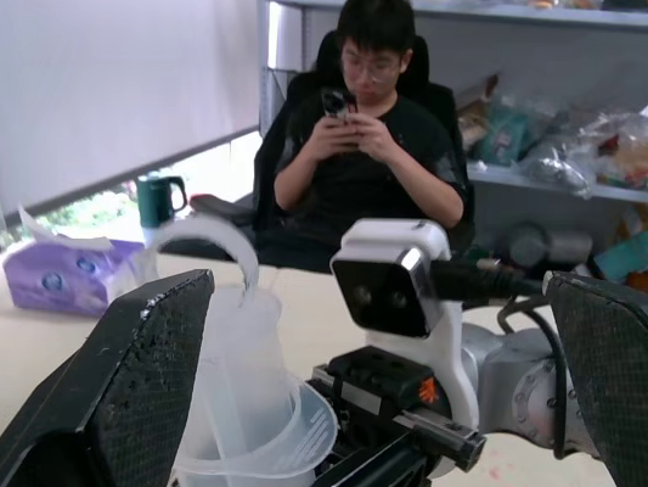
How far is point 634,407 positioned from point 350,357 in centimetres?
14.6

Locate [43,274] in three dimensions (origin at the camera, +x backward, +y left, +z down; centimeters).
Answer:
(-52.3, 30.5, 3.4)

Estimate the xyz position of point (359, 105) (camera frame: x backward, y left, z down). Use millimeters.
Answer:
(-1085, -79, -309)

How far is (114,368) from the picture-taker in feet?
0.210

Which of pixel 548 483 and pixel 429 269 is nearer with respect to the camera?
pixel 429 269

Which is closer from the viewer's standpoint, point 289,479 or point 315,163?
point 289,479

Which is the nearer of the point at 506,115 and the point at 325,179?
the point at 325,179

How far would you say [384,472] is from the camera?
159 mm

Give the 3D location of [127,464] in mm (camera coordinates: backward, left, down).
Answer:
(-65, 27, 30)

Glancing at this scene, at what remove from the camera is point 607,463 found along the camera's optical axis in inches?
3.16

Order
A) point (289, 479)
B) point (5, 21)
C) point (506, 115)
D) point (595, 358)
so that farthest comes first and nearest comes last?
point (506, 115)
point (5, 21)
point (289, 479)
point (595, 358)

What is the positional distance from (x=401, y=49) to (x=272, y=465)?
3.269 feet

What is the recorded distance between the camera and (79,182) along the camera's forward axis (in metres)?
1.089

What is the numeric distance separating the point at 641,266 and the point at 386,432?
1449 mm

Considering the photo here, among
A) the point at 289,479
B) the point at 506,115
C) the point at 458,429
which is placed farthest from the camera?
the point at 506,115

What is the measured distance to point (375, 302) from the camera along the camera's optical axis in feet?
0.701

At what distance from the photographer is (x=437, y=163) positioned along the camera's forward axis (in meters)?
1.078

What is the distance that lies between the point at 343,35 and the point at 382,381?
0.953 m

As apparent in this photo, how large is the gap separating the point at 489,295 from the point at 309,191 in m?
0.951

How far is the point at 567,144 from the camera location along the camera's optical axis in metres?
1.409

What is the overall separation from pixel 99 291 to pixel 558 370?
0.460 meters

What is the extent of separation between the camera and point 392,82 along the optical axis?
1.043 m

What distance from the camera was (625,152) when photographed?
137.3 centimetres
